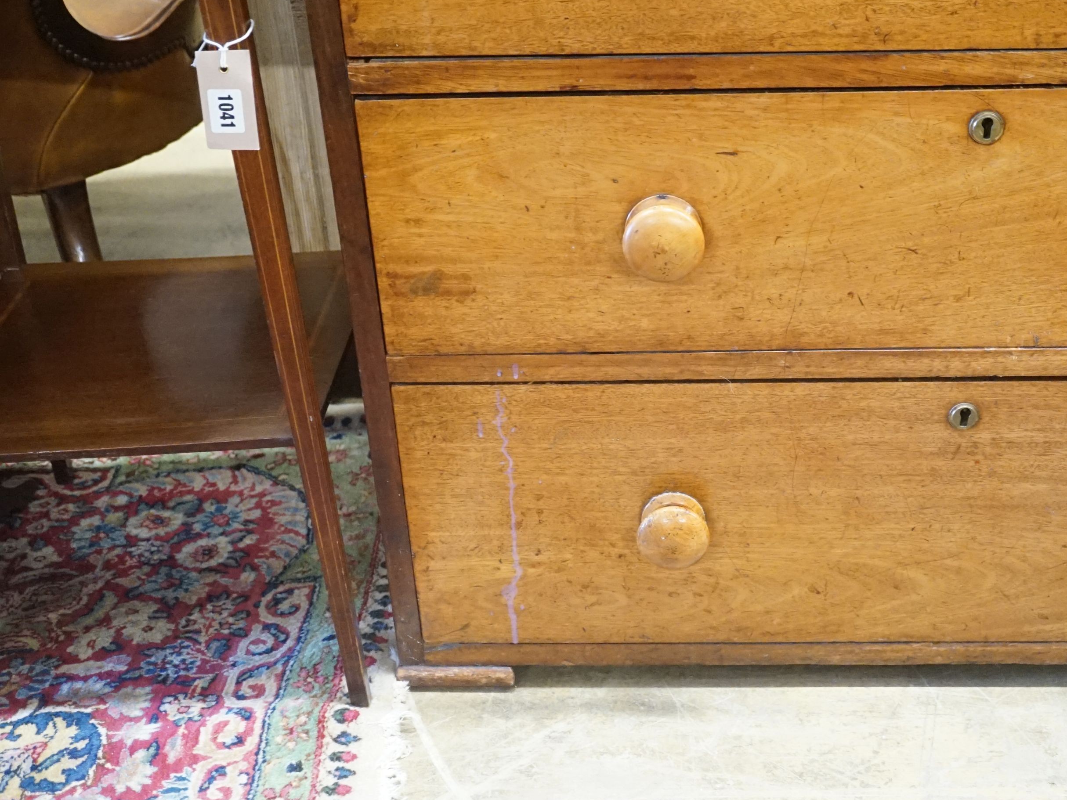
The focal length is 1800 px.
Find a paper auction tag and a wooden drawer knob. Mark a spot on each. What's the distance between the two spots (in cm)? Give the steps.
Paper auction tag: pixel (227, 99), depth ≈ 148.3 cm
Wooden drawer knob: pixel (663, 237), depth ≈ 150.7 cm
Gap across the image ≈ 37.7 cm
Depth gap = 150.7 - 148.3 = 2.4 cm
Total distance = √(gap across the image² + depth gap²) = √(37.7² + 2.4²) = 37.8 cm
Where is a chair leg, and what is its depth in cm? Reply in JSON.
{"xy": [71, 223], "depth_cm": 220.5}
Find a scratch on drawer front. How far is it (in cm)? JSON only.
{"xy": [510, 515], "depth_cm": 169.8}
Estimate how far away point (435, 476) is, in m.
1.677
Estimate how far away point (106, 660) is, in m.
1.857
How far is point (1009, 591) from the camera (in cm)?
173.5
